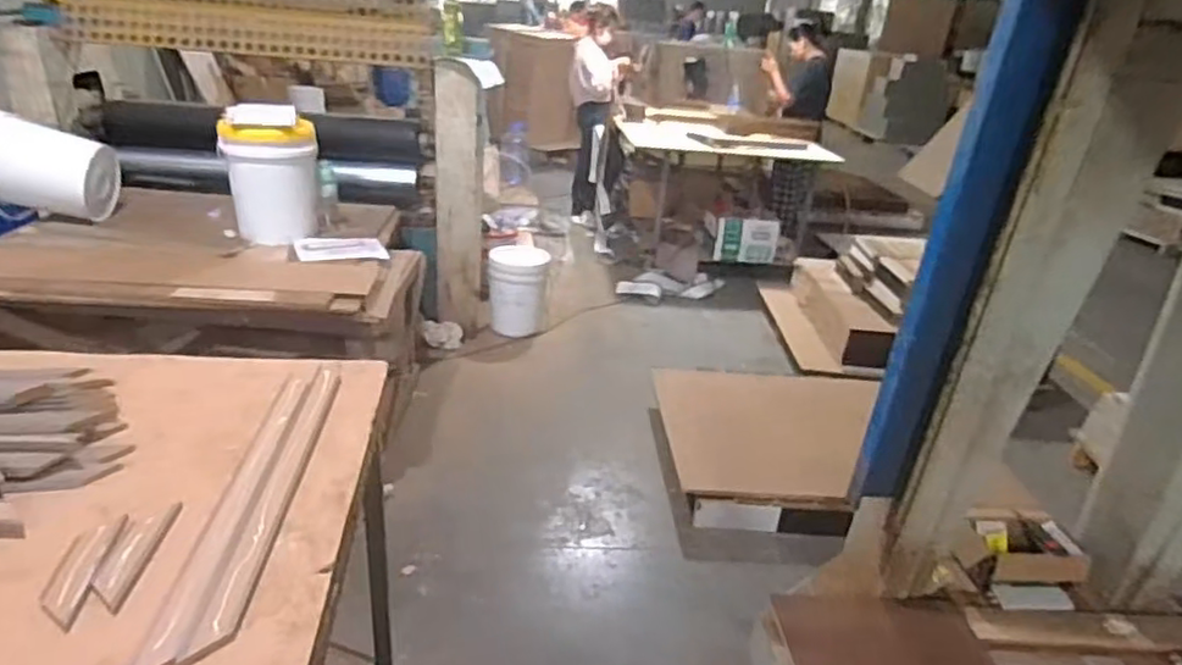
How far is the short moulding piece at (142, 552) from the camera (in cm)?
89.6
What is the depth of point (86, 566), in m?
0.861
